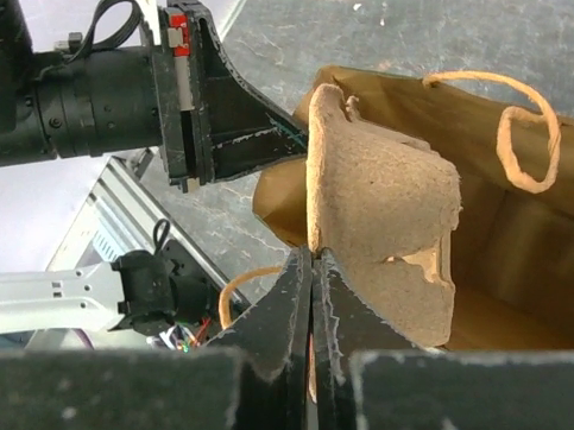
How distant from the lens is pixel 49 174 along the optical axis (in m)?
0.81

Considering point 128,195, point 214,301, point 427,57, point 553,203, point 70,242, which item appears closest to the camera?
point 553,203

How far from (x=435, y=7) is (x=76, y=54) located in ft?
1.46

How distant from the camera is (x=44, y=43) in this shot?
0.69 meters

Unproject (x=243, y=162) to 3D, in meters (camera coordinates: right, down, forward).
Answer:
(-0.027, -0.033, 0.321)

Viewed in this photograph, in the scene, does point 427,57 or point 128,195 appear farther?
point 128,195

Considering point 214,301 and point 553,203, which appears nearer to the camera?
point 553,203

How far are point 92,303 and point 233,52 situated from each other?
405 millimetres

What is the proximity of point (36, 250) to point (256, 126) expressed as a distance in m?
0.70

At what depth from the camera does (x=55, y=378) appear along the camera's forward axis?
3.3 cm

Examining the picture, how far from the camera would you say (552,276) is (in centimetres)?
46.0

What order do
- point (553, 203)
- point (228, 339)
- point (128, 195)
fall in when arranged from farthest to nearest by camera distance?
point (128, 195) → point (553, 203) → point (228, 339)

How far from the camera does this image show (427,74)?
0.57m

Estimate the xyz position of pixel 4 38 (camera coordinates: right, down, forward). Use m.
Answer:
(-0.115, -0.072, 0.214)

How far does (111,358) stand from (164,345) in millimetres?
721

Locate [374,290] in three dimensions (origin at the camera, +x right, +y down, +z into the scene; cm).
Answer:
(2.7, 2.3, 15.7)

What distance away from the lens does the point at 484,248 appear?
0.50m

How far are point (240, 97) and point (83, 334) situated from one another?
0.62 m

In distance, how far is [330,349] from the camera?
0.252 feet

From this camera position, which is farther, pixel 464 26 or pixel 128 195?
pixel 128 195

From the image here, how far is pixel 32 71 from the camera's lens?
245 mm

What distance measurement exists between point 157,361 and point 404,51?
0.61 m

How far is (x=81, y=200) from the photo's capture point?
34.52 inches
